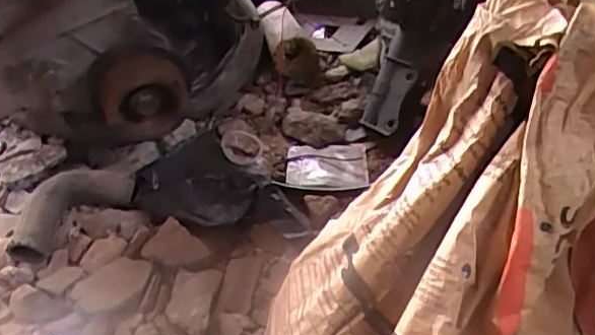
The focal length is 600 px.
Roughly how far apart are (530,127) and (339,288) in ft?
0.63

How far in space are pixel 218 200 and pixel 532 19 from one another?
590 millimetres

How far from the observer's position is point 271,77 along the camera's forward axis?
3.762 ft

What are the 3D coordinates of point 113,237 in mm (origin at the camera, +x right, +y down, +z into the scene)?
(-278, 105, 915)

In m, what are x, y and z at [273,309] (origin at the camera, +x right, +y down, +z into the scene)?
(-0.022, 0.133, 0.569)

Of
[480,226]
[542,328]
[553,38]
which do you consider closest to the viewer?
[553,38]

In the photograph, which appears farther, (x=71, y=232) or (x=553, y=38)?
(x=71, y=232)

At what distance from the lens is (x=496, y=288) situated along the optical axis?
1.442 ft

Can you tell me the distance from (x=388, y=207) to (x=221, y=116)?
0.63 metres

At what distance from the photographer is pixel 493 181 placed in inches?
17.46

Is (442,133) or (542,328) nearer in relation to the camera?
(442,133)

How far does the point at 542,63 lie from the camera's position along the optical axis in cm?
41.7

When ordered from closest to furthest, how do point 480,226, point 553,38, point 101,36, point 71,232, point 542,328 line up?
point 553,38 → point 480,226 → point 542,328 → point 101,36 → point 71,232

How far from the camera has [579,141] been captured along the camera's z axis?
1.388 feet

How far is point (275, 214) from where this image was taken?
905mm

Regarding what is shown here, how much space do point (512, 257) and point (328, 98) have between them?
2.247 feet

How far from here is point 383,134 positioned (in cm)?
100.0

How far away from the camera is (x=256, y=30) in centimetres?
106.1

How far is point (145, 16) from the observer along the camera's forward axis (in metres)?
0.86

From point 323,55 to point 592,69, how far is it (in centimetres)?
76.3

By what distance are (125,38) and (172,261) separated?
320mm

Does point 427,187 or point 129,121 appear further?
point 129,121

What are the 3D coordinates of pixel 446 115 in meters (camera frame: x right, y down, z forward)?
(0.117, -0.041, 0.473)
